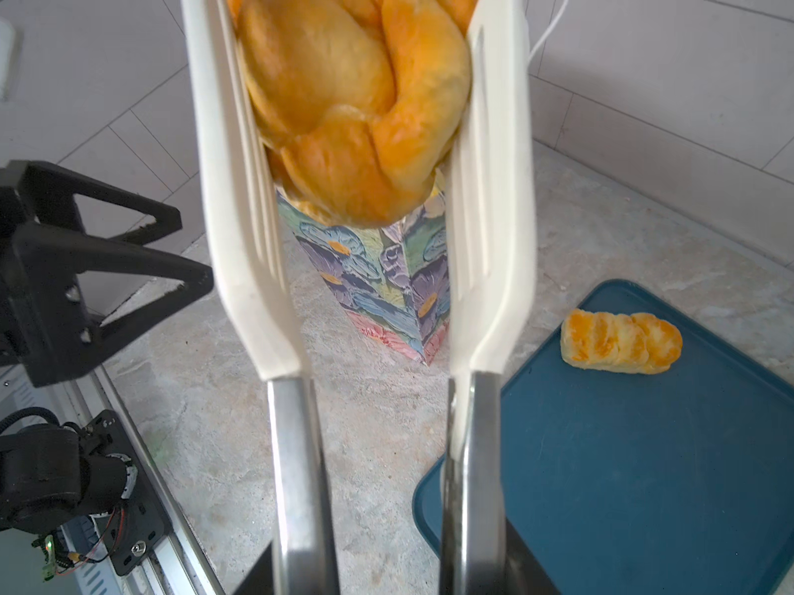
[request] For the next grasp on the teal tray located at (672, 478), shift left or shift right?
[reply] right
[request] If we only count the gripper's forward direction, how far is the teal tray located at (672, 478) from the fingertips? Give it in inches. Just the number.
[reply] 6.8
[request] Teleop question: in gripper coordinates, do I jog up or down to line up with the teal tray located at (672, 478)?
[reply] down
